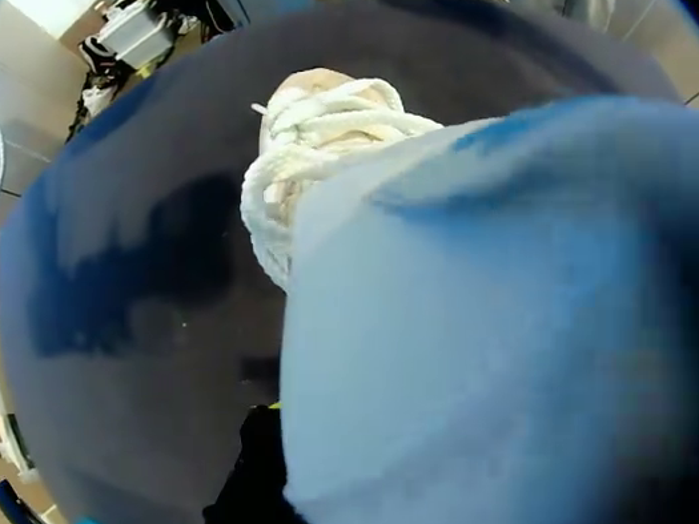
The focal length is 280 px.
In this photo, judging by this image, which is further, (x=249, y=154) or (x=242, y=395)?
(x=249, y=154)

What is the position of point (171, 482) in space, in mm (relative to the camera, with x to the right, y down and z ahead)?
(-169, 211, 165)

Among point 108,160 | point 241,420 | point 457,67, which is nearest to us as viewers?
point 241,420

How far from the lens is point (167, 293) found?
186mm

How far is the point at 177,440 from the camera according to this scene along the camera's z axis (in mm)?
170

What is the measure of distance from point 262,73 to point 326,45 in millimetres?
64

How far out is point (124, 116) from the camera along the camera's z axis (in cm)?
22.0

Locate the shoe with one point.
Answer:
[499, 346]

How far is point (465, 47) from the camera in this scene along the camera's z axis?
19.2 centimetres

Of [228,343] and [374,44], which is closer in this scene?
[228,343]

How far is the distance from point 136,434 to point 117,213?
217 millimetres

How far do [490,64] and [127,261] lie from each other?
37.5 cm

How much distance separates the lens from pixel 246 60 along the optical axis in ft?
0.684

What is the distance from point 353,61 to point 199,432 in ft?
1.091

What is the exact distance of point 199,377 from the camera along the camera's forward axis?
0.576 ft

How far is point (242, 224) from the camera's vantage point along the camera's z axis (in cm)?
18.6

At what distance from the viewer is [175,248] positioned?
0.622 feet

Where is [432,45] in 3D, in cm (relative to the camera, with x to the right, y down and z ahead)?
(7.8, -19.9, 19.4)
